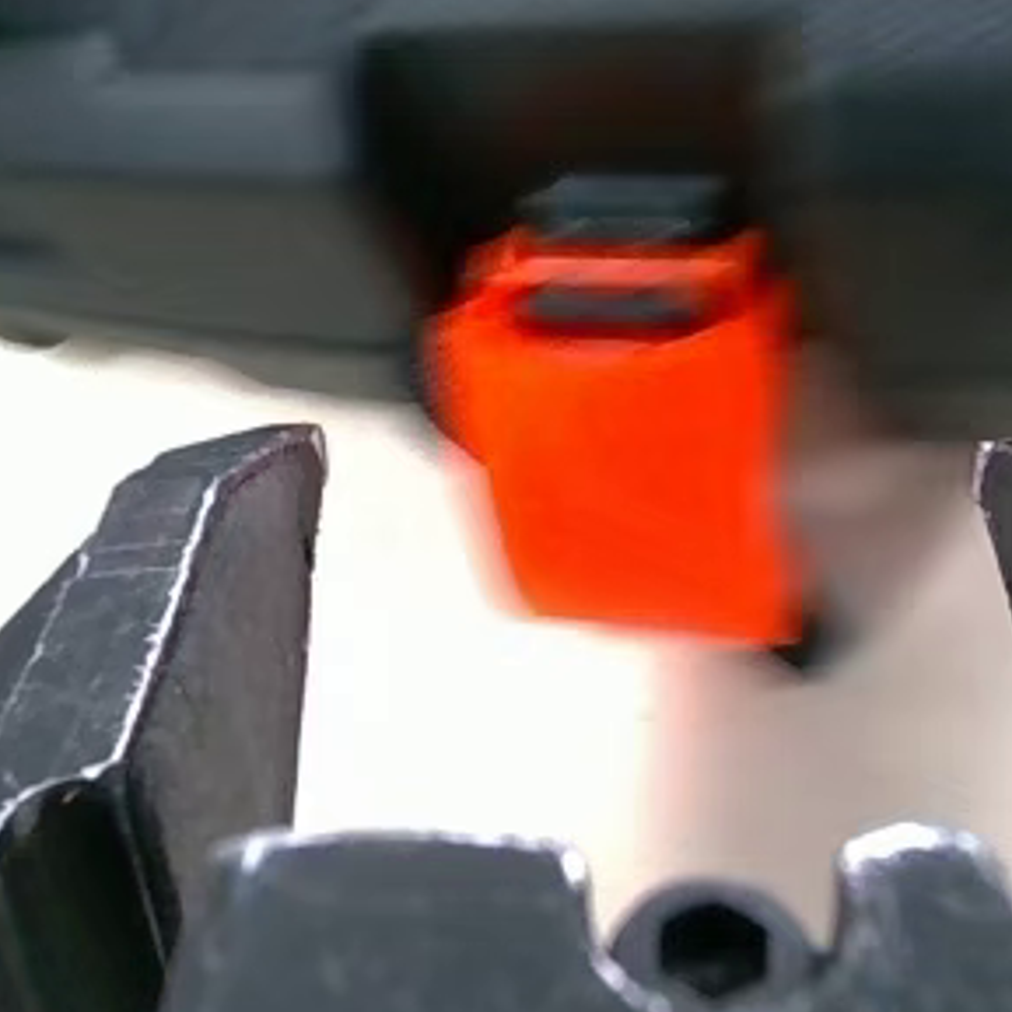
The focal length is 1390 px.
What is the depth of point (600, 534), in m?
0.116
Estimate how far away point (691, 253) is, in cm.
11.1
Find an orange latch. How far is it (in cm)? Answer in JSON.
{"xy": [614, 379], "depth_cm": 11.0}
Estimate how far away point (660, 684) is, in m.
0.145
